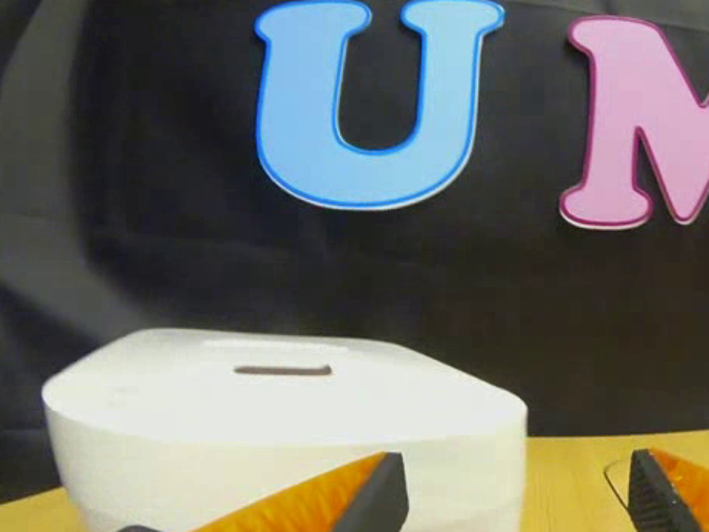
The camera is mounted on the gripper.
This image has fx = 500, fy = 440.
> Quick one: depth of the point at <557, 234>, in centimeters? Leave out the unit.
54.3
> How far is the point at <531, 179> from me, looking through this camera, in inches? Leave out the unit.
21.2
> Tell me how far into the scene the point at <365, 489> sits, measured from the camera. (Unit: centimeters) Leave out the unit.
12.8
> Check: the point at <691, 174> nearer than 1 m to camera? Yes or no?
Yes
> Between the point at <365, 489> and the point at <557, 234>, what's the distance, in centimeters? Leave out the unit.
49.3
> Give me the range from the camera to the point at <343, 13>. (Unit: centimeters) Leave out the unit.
56.8
